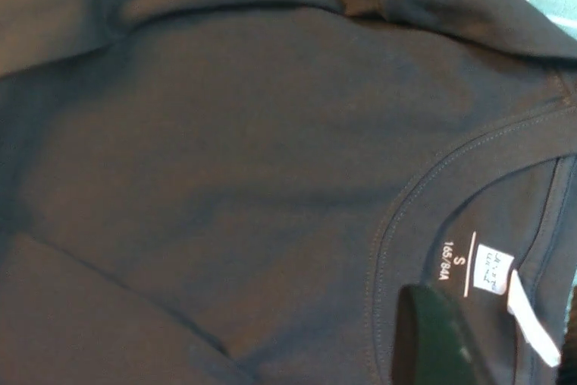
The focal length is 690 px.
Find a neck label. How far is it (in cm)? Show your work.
Position in the image: (494, 266)
Edges: (486, 290), (495, 250)
Span in the image = √((495 - 486)² + (290 - 250)²) = 41 px
True span ≈ 1.9 cm
Depth = focal length · true span / span in the image = 690 · 1.9 / 41 = 32.0 cm
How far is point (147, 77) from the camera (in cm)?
33.3
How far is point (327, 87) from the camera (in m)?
0.342
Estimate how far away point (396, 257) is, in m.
0.324
